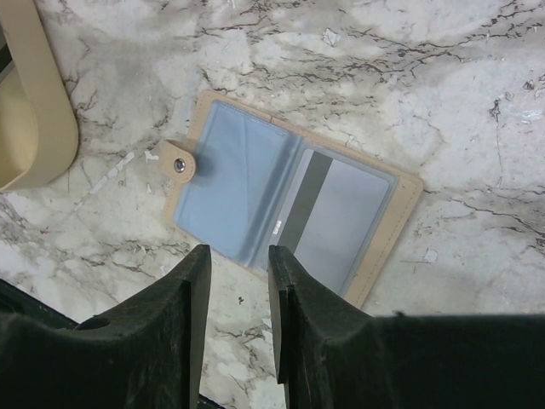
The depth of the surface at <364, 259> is 9 in.
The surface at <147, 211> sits 12 in from the camera.
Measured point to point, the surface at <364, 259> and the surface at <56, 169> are 10 in apart.
